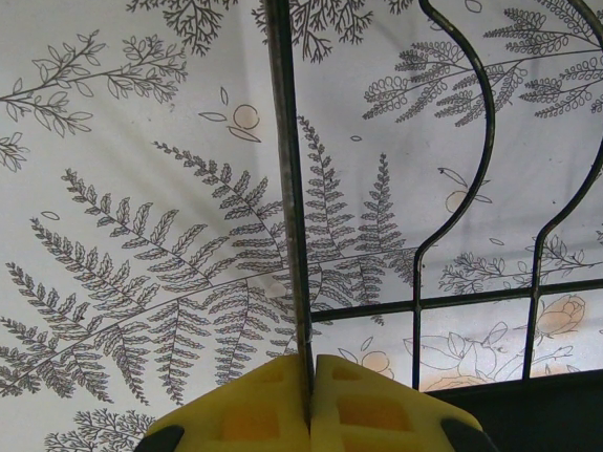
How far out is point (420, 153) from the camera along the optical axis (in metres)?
0.127

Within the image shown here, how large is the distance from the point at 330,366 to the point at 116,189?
8.5cm

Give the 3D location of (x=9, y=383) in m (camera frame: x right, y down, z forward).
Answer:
(-0.104, 0.056, 0.145)

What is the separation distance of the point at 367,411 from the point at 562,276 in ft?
0.368

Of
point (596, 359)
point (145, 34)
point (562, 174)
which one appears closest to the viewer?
point (145, 34)

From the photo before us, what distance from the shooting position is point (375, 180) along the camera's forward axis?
0.425ft

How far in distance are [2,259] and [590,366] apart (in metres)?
0.219

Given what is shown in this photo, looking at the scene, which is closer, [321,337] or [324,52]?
[324,52]

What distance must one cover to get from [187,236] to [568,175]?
5.00 inches

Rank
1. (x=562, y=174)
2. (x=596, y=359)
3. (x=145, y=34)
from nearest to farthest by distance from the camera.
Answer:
(x=145, y=34), (x=562, y=174), (x=596, y=359)

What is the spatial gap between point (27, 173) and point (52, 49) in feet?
0.121

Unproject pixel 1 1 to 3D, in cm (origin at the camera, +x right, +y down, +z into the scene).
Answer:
(-7.8, -5.8, 10.6)

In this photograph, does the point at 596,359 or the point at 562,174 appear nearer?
the point at 562,174

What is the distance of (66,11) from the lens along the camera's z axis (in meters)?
0.108

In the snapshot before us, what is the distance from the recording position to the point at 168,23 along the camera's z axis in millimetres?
111

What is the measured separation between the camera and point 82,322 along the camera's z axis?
0.139 meters

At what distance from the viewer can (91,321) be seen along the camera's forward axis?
13.9 centimetres

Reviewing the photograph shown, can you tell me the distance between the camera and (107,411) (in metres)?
0.152

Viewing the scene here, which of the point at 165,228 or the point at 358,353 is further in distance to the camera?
the point at 358,353

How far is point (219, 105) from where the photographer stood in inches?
4.67

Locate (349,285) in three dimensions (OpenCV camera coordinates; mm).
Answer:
(17, 21, 141)

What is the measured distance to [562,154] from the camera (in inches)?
5.15

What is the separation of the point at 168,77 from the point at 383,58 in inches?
2.43
